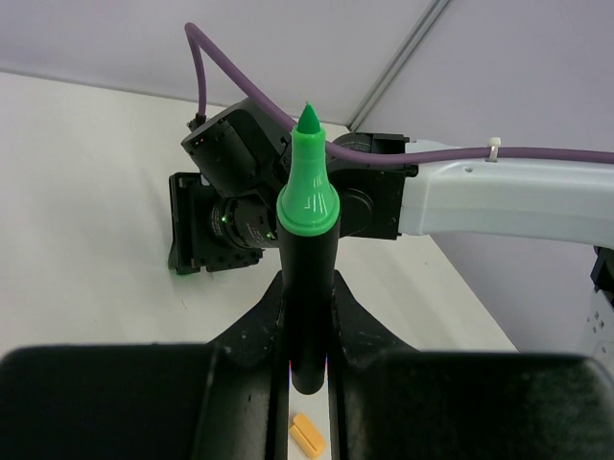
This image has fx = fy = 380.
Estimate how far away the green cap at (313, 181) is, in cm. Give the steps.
Actual span: about 2.5 cm
Edges: (302, 235), (324, 131)
Apparent span = sqrt((324 - 302)^2 + (235 - 131)^2) = 106 px
Depth = focal length * actual span / apparent span = 380 * 2.5 / 106 = 9.0 cm
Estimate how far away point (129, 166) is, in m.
0.51
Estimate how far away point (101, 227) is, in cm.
42.9
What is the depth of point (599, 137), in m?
0.65
